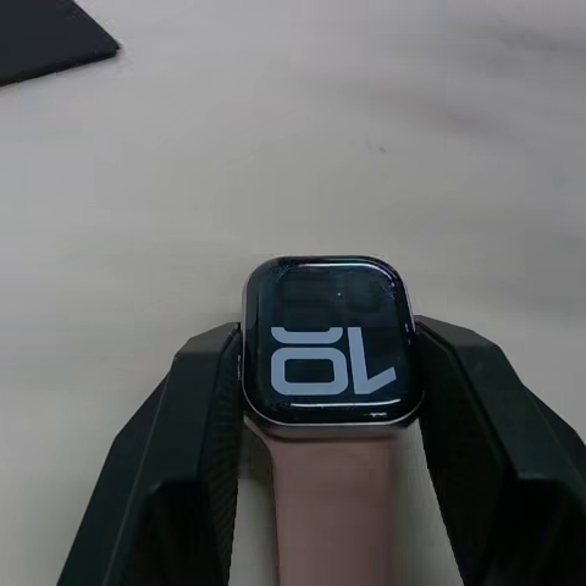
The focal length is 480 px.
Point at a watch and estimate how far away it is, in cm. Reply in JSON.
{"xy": [330, 377], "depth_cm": 8.7}
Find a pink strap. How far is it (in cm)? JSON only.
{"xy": [332, 485], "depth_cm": 8.4}
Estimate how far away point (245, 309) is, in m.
0.099
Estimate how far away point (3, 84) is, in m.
0.176
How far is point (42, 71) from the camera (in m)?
0.180
